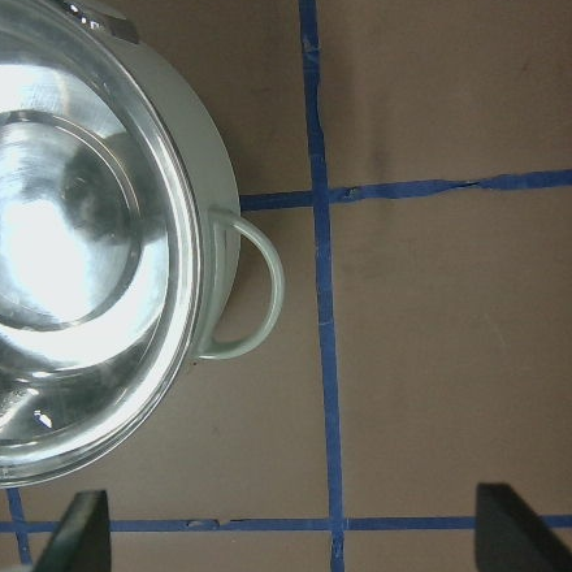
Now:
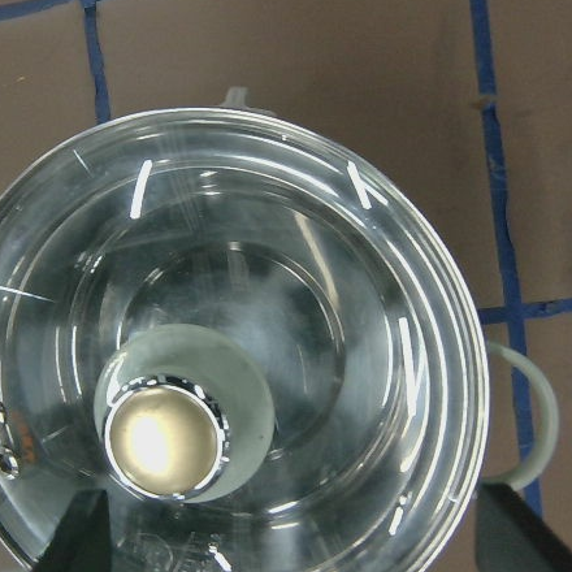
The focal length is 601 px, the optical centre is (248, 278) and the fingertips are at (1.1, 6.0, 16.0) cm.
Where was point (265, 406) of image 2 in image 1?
out of view
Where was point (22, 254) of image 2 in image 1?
out of view
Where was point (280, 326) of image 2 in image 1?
[75, 203]
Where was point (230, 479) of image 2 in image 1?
out of view
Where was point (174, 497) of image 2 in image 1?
out of view
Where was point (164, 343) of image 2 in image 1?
out of view
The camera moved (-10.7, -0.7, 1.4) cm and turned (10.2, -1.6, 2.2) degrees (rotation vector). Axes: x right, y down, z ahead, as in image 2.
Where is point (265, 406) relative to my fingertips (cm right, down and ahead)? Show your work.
In image 1: out of view, so can't triangulate
Depth by eye ≈ 22.5 cm
Right of the camera = (x − centre x) × depth / focal length = (265 − 248) × 22.5 / 601 = 0.6 cm
Down from the camera = (y − centre y) × depth / focal length = (406 − 278) × 22.5 / 601 = 4.8 cm
From the fingertips = (right, down, depth) − fingertips = (0.6, 4.8, 22.5) − (1.1, 6.0, 16.0) = (-0.5, -1.2, 6.5) cm
Between the fingers? no
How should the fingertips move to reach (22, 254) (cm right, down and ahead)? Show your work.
In image 1: out of view, so can't triangulate
Depth by eye ≈ 28.2 cm
Right of the camera = (x − centre x) × depth / focal length = (22 − 248) × 28.2 / 601 = -10.6 cm
Down from the camera = (y − centre y) × depth / focal length = (254 − 278) × 28.2 / 601 = -1.1 cm
From the fingertips = (right, down, depth) − fingertips = (-10.6, -1.1, 28.2) − (1.1, 6.0, 16.0) = (-11.7, -7.1, 12.2) cm
Between the fingers? no
